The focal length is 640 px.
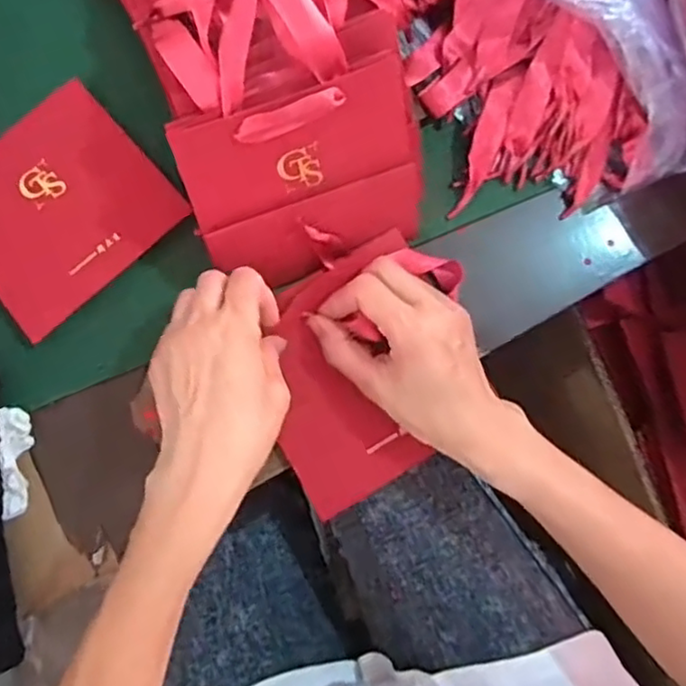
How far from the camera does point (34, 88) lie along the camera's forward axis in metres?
0.426

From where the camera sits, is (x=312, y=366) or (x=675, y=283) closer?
(x=312, y=366)

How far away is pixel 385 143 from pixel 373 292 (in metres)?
0.091

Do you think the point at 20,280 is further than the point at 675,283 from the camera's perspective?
No

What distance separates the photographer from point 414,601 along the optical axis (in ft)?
1.576

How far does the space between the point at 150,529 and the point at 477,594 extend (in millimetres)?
240

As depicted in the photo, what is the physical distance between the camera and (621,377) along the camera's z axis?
86.9 cm

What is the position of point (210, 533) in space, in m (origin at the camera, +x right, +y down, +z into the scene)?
(-0.069, 0.089, 0.330)

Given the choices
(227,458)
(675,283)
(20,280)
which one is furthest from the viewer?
(675,283)

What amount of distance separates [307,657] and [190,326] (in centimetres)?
30.6

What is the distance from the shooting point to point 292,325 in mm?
429

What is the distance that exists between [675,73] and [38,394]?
0.470 meters

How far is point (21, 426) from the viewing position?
1.353 ft

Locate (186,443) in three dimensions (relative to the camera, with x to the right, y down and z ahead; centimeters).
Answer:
(-8.3, 4.8, 33.0)

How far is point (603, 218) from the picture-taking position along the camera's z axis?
0.466 metres

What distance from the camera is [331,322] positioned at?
41.6 centimetres

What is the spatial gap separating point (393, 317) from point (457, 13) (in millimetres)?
223

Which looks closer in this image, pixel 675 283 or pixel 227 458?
pixel 227 458

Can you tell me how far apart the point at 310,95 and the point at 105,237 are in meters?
0.179

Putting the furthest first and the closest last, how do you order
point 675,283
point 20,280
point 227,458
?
point 675,283, point 20,280, point 227,458

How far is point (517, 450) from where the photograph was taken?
40.2 centimetres

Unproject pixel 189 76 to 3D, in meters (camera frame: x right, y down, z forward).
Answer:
(-0.088, -0.151, 0.329)

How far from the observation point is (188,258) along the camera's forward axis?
453mm
